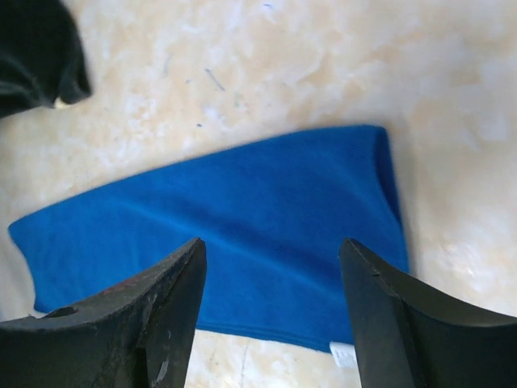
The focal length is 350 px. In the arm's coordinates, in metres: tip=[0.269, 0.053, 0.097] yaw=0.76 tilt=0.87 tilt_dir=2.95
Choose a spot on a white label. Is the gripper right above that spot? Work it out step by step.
White label: at (342, 351)
Spot straight below the gripper: (352, 209)
Gap right in the picture ≈ -0.004 m
Gap up in the picture ≈ -0.103 m
Picture right, in the arm's axes = (cos(yaw), sin(yaw)) = (cos(0.76), sin(0.76)) = (0.725, 0.689)
Picture up, in the arm's axes = (-sin(yaw), cos(yaw)) = (-0.689, 0.725)
Move = gap right × picture right + gap up × picture up = -0.004 × (0.725, 0.689) + (-0.103) × (-0.689, 0.725) = (0.068, -0.077) m
New position = tip + move = (0.269, 0.053) + (0.068, -0.077) = (0.337, -0.024) m
Distance to move = √(0.068² + (-0.077)²) = 0.103 m
Lined up (within 0.02 m)? 0.103 ≥ 0.02, so no
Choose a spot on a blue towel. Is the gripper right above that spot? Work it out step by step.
Blue towel: at (283, 194)
Spot straight below the gripper: (352, 209)
Gap right in the picture ≈ -0.052 m
Gap up in the picture ≈ 0.004 m
Picture right, in the arm's axes = (cos(yaw), sin(yaw)) = (cos(0.76), sin(0.76)) = (0.725, 0.689)
Picture up, in the arm's axes = (-sin(yaw), cos(yaw)) = (-0.689, 0.725)
Move = gap right × picture right + gap up × picture up = -0.052 × (0.725, 0.689) + 0.004 × (-0.689, 0.725) = (-0.040, -0.033) m
New position = tip + move = (0.269, 0.053) + (-0.040, -0.033) = (0.229, 0.020) m
Distance to move = √((-0.040)² + (-0.033)²) = 0.052 m
Lined up (within 0.02 m)? 0.052 ≥ 0.02, so no
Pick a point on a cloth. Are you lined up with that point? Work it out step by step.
Cloth: at (14, 69)
Spot straight below the gripper: (352, 209)
Gap right in the picture ≈ -0.327 m
Gap up in the picture ≈ 0.102 m
Picture right, in the arm's axes = (cos(yaw), sin(yaw)) = (cos(0.76), sin(0.76)) = (0.725, 0.689)
Picture up, in the arm's axes = (-sin(yaw), cos(yaw)) = (-0.689, 0.725)
Move = gap right × picture right + gap up × picture up = -0.327 × (0.725, 0.689) + 0.102 × (-0.689, 0.725) = (-0.307, -0.151) m
New position = tip + move = (0.269, 0.053) + (-0.307, -0.151) = (-0.038, -0.098) m
Distance to move = √((-0.307)² + (-0.151)²) = 0.342 m
Lined up (within 0.02 m)? 0.342 ≥ 0.02, so no
